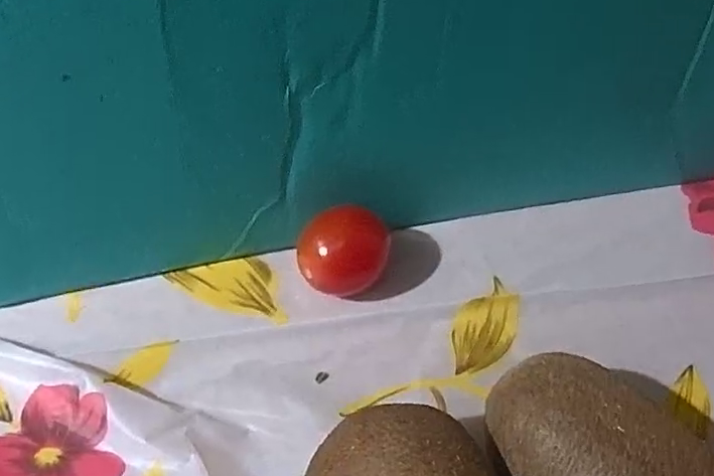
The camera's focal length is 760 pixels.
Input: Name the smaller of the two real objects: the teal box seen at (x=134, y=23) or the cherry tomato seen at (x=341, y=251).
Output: The cherry tomato
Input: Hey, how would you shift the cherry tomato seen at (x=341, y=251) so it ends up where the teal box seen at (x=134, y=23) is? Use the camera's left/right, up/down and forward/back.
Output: Left 0.041m, up 0.044m and back 0.060m
